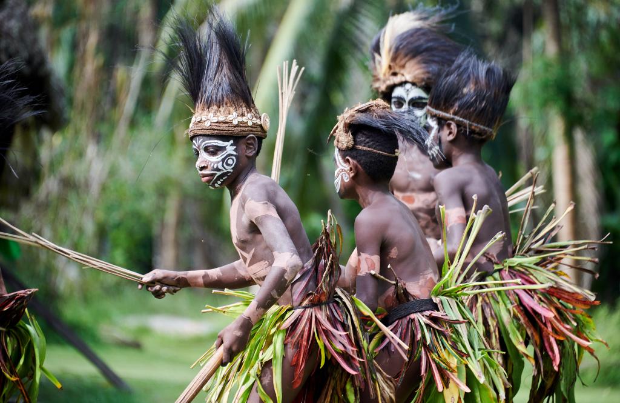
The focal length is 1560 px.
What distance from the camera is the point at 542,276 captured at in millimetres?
7695

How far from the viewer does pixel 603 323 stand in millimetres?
16641

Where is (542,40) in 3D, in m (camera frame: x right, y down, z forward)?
(3.99, -2.76, 26.66)

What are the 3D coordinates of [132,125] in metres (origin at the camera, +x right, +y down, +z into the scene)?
(-3.82, -1.63, 33.47)

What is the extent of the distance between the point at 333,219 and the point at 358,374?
62 centimetres

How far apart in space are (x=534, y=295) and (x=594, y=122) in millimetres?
9357

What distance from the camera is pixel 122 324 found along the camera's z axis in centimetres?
2320

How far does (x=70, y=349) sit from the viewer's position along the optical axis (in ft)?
60.0

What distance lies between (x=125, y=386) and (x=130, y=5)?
64.8 ft

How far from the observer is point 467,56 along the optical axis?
882 centimetres

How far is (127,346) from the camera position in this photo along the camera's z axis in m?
19.4

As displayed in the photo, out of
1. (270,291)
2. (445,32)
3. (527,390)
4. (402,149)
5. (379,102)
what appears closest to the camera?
(270,291)

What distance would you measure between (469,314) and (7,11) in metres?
6.50

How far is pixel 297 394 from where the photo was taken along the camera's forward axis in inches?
248

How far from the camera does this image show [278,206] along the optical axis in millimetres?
6395

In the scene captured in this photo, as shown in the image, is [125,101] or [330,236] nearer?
[330,236]

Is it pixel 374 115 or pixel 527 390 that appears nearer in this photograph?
pixel 374 115

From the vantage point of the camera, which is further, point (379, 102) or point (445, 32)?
point (445, 32)

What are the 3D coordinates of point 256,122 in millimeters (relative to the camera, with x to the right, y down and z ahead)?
(-233, -346, 6777)

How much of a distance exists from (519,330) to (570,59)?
9310 millimetres

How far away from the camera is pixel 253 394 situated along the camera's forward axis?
606cm

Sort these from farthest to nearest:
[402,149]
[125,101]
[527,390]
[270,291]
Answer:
[125,101] → [527,390] → [402,149] → [270,291]

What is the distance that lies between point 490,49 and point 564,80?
35.3ft
